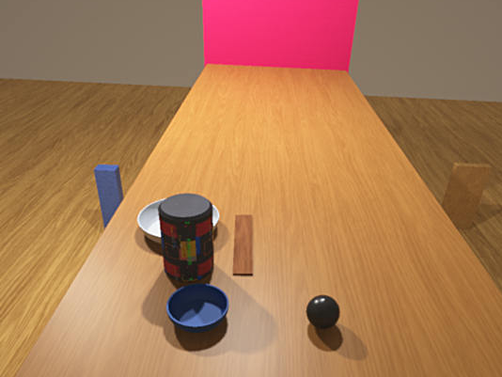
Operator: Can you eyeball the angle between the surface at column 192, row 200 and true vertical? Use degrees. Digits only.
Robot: 90
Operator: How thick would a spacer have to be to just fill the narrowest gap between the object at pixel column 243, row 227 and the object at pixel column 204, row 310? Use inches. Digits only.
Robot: 2
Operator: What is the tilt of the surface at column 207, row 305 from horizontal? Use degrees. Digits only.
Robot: 1
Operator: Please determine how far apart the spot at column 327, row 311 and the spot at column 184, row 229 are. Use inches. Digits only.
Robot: 8
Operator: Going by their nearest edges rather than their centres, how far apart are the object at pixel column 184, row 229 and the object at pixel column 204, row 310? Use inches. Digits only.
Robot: 1
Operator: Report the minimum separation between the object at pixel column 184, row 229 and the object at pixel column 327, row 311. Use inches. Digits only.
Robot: 6
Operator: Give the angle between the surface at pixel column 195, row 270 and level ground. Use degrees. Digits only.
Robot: 90
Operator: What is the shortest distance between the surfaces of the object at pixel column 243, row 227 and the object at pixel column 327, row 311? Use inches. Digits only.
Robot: 4
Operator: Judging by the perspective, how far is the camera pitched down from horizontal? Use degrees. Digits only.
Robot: 27
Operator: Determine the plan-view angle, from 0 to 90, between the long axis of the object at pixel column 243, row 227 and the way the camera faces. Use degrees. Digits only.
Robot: 1
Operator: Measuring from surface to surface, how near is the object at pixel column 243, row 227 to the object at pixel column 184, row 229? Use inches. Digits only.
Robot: 1
